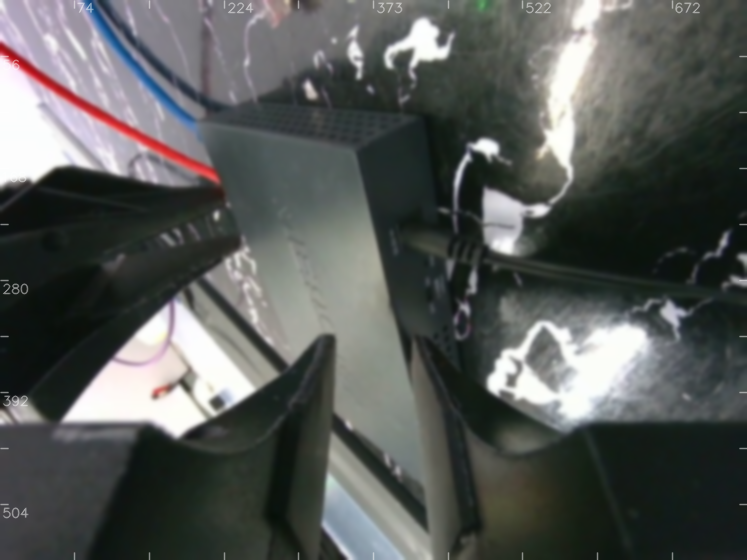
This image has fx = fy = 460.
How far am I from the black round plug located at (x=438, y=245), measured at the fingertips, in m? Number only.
0.046
